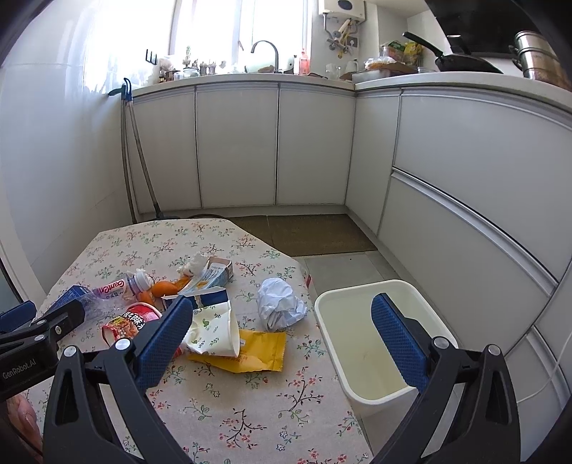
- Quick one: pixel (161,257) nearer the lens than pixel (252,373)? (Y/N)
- N
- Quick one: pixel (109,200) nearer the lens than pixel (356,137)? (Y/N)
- Y
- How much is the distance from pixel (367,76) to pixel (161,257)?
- Around 116.3 centimeters
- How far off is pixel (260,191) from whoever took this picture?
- Around 114.4 centimeters
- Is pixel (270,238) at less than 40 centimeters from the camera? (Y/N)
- N
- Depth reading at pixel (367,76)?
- Around 82.7 centimeters
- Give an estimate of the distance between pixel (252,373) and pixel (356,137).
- Around 111.9 centimeters
